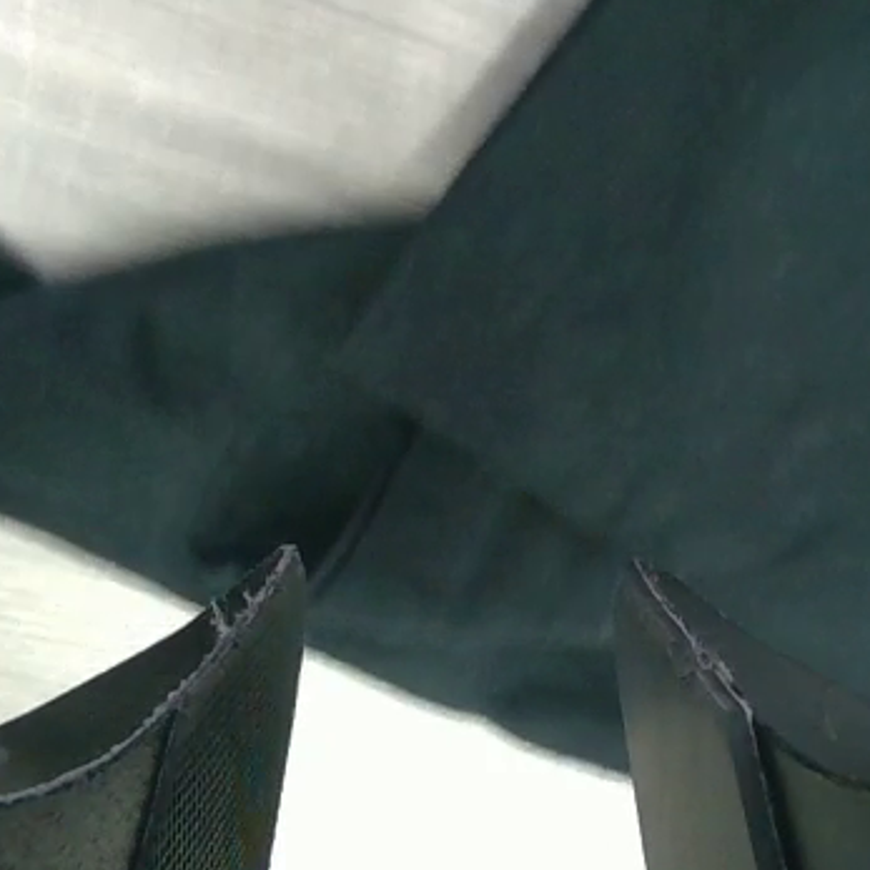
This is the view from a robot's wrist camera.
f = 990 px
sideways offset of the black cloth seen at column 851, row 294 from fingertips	right by 7.2 centimeters
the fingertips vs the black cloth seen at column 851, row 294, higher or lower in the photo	lower
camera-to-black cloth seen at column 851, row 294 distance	18.4 centimeters
